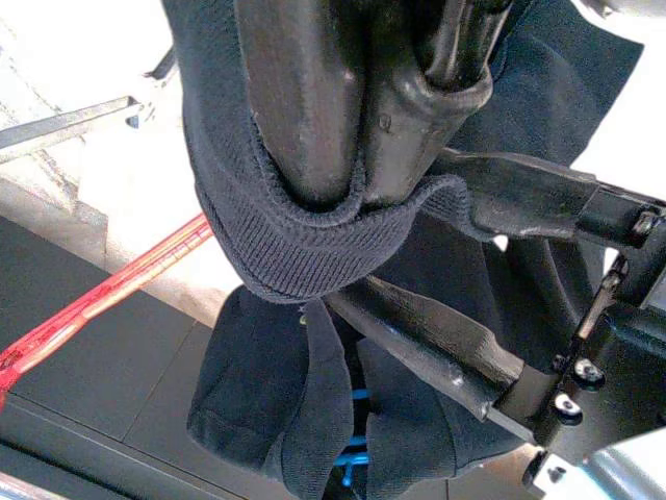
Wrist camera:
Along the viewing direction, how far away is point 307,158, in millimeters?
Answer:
61 mm
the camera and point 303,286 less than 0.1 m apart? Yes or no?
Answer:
yes
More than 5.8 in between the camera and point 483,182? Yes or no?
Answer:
no
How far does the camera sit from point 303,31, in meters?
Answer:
0.057 m
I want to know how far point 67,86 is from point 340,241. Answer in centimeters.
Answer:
105.9 cm
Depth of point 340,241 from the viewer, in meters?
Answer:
0.071 m
